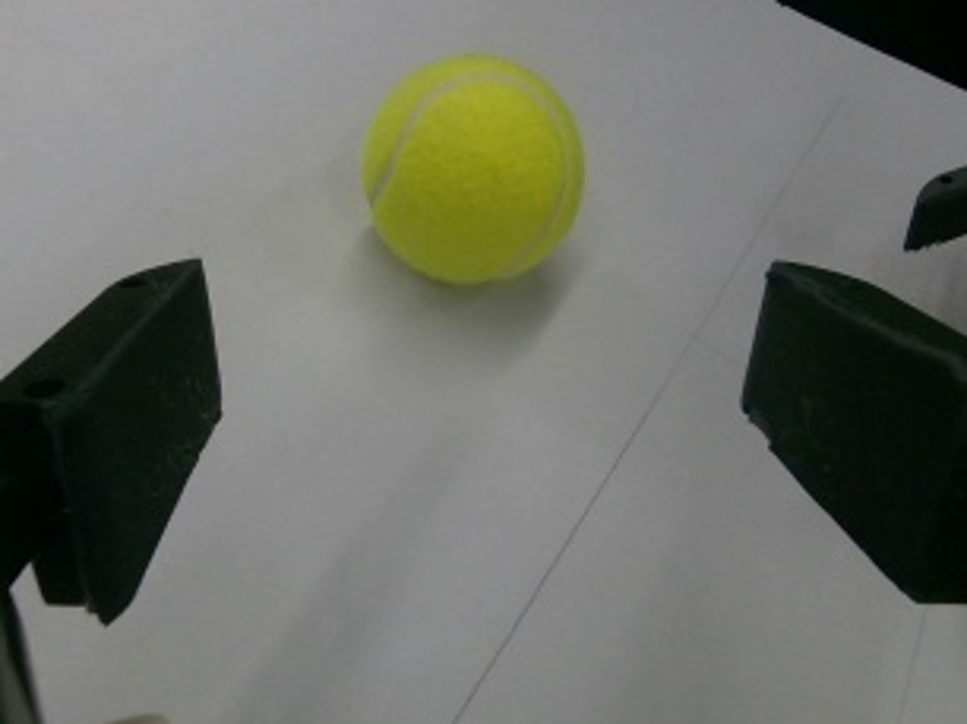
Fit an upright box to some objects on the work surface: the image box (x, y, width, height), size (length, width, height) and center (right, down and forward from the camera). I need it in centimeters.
yellow tennis ball: [363, 54, 222, 231]; [6.1, 4.4, 6.4]; [-0.5, -4.7, 20.3] cm

